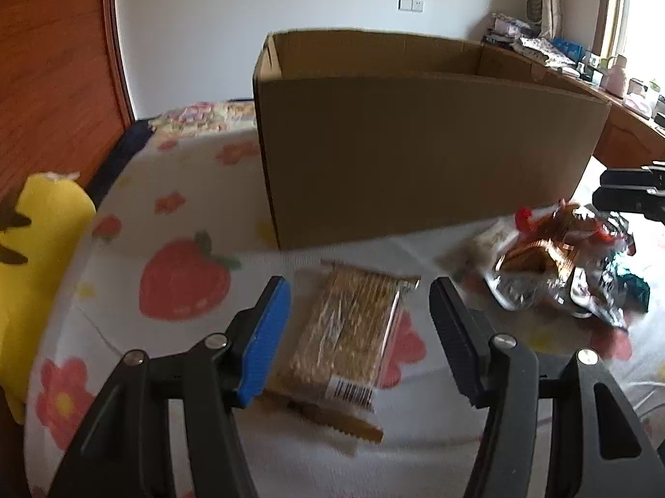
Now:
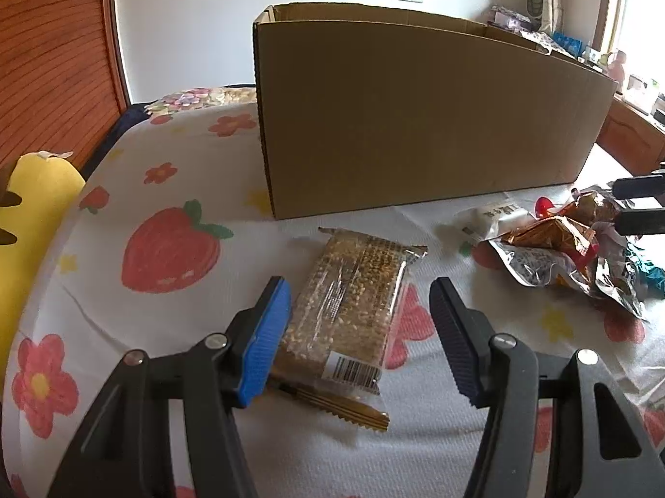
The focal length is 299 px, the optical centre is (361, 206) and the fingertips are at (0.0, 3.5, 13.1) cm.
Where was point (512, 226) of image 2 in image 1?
[501, 252]
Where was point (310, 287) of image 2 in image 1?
[313, 319]
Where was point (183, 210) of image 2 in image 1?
[194, 241]
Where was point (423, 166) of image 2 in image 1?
[415, 201]
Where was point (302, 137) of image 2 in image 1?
[301, 181]
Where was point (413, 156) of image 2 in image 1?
[405, 192]
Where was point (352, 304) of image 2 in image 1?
[350, 333]
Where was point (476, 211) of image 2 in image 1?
[468, 239]
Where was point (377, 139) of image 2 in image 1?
[371, 180]
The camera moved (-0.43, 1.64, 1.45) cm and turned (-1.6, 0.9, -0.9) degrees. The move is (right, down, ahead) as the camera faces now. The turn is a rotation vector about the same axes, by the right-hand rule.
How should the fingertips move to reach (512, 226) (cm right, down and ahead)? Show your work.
Match in image 1: (501, 252)
Lens distortion: too large to triangulate
Estimated depth ≈ 18.2 cm
Right of the camera ≈ 10.1 cm
Down from the camera ≈ 1.3 cm
Offset = (right, down, depth) - fingertips = (10.1, 1.3, 18.2) - (0.0, 3.5, 13.1) = (10.1, -2.2, 5.1) cm
Would closing now pinch that exact spot? no
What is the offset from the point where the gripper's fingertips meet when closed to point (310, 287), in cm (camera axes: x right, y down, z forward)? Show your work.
Match in image 1: (313, 319)
Lens distortion: too large to triangulate
Estimated depth ≈ 12.9 cm
Right of the camera = (x - centre x) · depth / focal length = (310 - 361) · 12.9 / 299 = -2.2 cm
Down from the camera = (y - centre y) · depth / focal length = (287 - 206) · 12.9 / 299 = 3.5 cm
Offset = (right, down, depth) - fingertips = (-2.2, 3.5, 12.9) - (0.0, 3.5, 13.1) = (-2.2, 0.0, -0.2) cm
Would closing now pinch that exact spot? maybe
